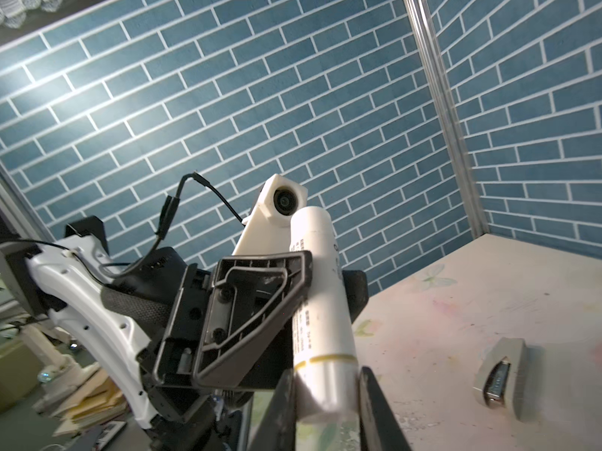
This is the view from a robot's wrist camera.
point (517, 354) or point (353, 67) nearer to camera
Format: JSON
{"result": "point (517, 354)"}

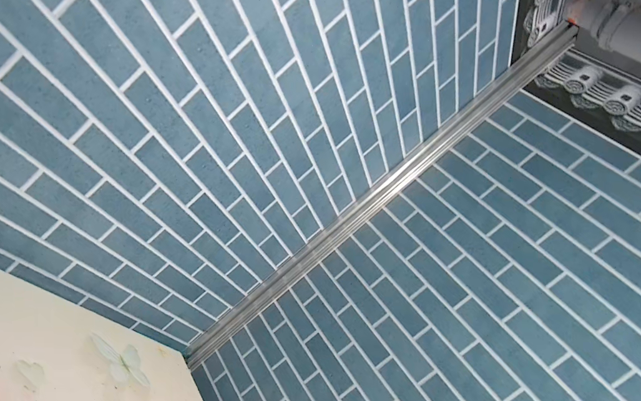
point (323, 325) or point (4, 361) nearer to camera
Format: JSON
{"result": "point (4, 361)"}

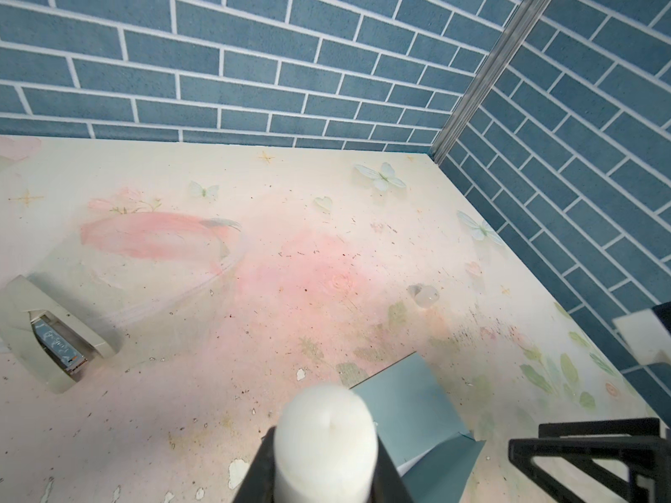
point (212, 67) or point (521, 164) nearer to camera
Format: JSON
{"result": "point (212, 67)"}

